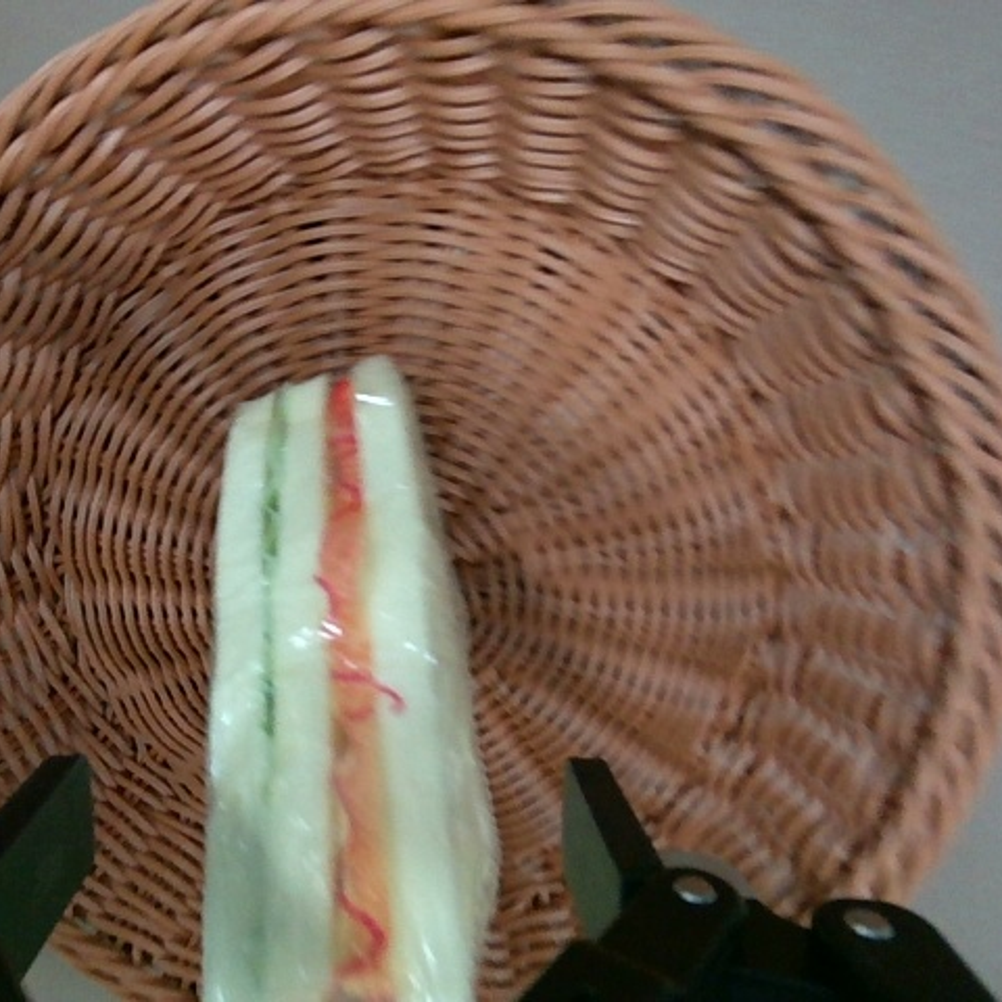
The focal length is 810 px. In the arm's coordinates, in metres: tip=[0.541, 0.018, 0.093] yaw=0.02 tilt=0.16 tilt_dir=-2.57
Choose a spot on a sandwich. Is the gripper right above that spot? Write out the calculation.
Sandwich: pixel (341, 710)
Going straight down, the gripper lands at: (333, 771)
Gap right in the picture ≈ 0.001 m
Gap up in the picture ≈ 0.013 m
Picture right, in the arm's axes = (cos(yaw), sin(yaw)) = (cos(0.02), sin(0.02)) = (1.000, 0.020)
Picture up, in the arm's axes = (-sin(yaw), cos(yaw)) = (-0.020, 1.000)
Move = gap right × picture right + gap up × picture up = 0.001 × (1.000, 0.020) + 0.013 × (-0.020, 1.000) = (0.001, 0.013) m
Goal = tip + move = (0.541, 0.018) + (0.001, 0.013) = (0.542, 0.031) m
Distance to move = √(0.001² + 0.013²) = 0.013 m
Lined up (within 0.02 m)? 0.013 < 0.02, so yes
